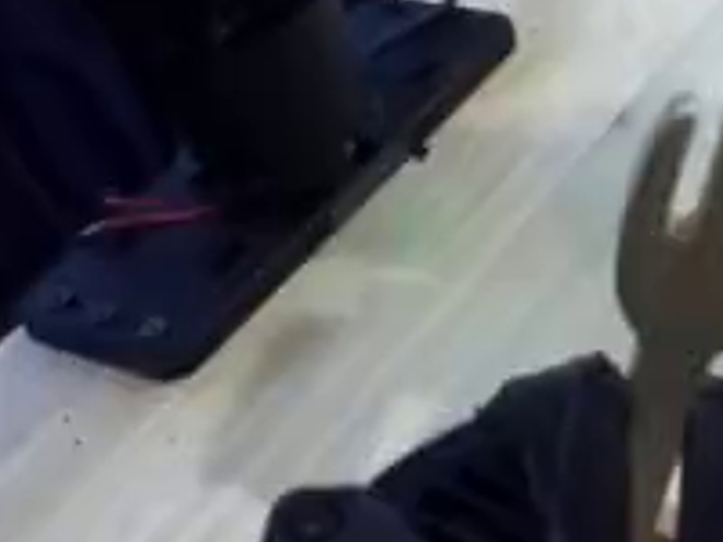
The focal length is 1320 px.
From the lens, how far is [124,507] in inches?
14.59

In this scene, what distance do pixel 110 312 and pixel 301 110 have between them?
0.276 ft

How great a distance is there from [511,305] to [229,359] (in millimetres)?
85

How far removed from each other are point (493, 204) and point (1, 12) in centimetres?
93.3

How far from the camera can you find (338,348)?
39.8 cm

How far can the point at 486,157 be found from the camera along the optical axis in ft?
1.494

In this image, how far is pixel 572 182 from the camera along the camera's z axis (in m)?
0.432

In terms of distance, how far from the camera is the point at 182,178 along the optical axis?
464 mm

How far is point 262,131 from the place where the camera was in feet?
1.398

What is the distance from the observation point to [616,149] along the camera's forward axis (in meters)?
0.441

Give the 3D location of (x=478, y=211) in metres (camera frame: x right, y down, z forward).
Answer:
(0.038, -0.019, 0.433)

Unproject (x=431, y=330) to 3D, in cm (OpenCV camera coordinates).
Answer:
(2.1, 1.8, 39.3)

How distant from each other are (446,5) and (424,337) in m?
0.169

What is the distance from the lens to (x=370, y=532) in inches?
6.46

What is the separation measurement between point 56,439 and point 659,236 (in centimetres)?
25.5

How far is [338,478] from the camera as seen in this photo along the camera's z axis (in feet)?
1.170

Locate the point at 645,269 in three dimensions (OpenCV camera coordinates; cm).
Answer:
(4.0, 0.0, 18.7)
